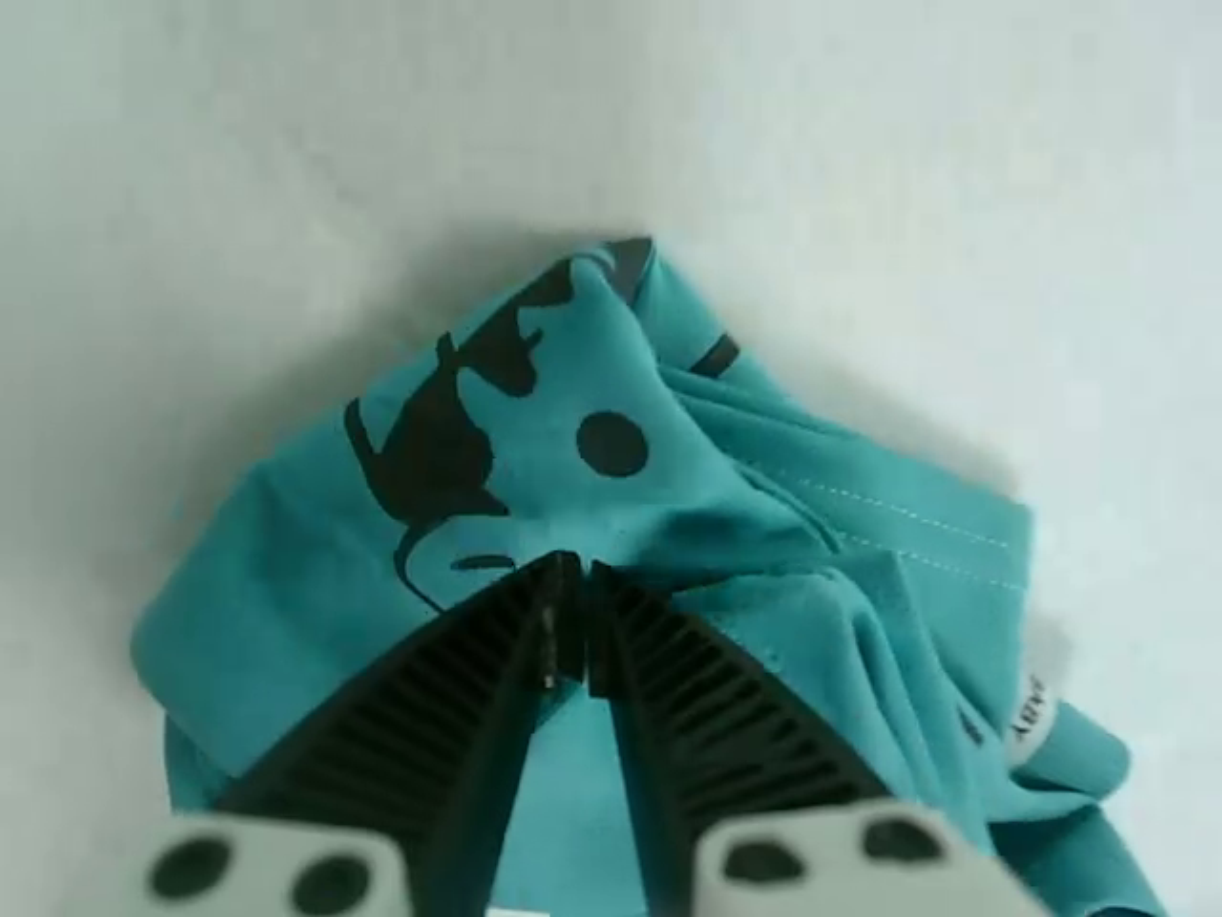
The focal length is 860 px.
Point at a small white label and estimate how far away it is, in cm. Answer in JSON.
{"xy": [1033, 717], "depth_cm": 16.1}
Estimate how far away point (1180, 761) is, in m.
0.18
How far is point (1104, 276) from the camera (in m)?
0.16
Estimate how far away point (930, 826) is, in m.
0.08
